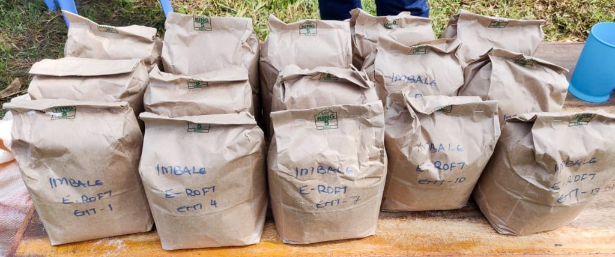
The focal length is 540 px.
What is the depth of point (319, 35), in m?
0.85
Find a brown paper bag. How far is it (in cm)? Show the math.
Pixel: (81, 167)
Opposite edges: (38, 101), (123, 233)
Size in pixels = sqrt((123 - 38)^2 + (233 - 101)^2) = 157 px
Actual size ≈ 20.5 cm
Distance = focal length * actual size / size in pixels = 540 * 20.5 / 157 = 70.5 cm
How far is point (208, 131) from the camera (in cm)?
69.7
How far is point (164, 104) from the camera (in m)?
0.74
